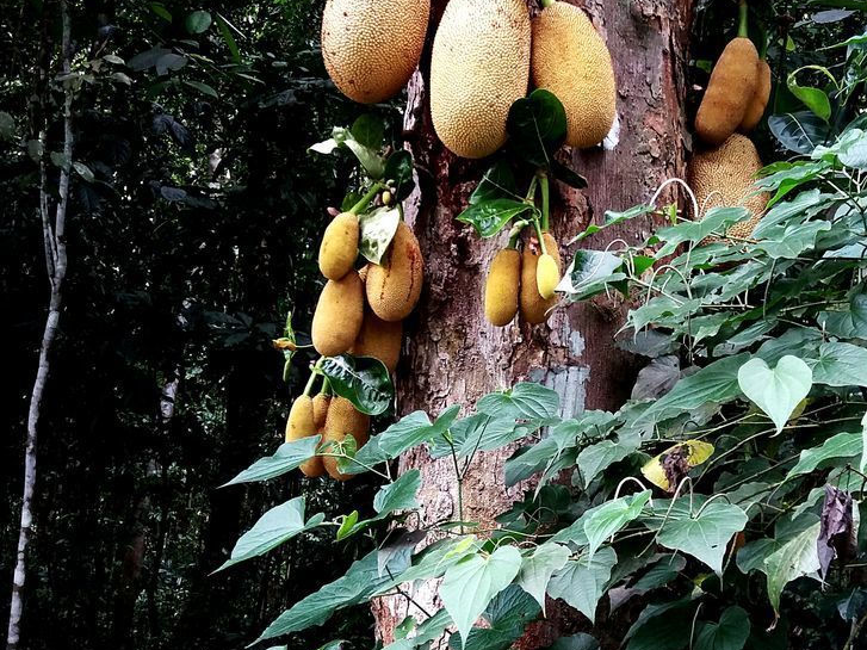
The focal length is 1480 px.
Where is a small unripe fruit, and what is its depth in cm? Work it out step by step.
Pixel: (397, 278)
Edge pixels: (385, 322), (409, 229)
Size in the image = sqrt((409 - 385)**2 + (322 - 229)**2) = 96 px
True size ~ 20.6 cm
Distance = focal length * true size / size in the image = 1480 * 20.6 / 96 = 317.6 cm
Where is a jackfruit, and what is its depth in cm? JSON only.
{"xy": [478, 67], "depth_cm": 302.4}
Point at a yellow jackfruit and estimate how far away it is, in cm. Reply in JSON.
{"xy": [376, 17], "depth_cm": 311.2}
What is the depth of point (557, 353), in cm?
310.4
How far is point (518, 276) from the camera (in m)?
3.039
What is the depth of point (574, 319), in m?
3.130
